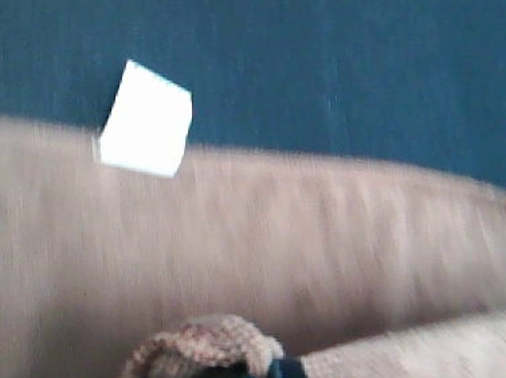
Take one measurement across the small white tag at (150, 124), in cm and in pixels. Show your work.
Actual span: about 3.0 cm
Opposite edges: (112, 110), (185, 137)
Apparent span = sqrt((185 - 112)^2 + (137 - 110)^2) = 78 px
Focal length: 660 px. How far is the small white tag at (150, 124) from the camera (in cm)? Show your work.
Depth = focal length * actual span / apparent span = 660 * 3.0 / 78 = 25.4 cm
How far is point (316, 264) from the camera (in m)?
0.277
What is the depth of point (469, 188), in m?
0.364
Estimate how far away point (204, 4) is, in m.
0.279
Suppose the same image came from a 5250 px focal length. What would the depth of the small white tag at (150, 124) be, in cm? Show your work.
Depth = focal length * actual span / apparent span = 5250 * 3.0 / 78 = 201.9 cm
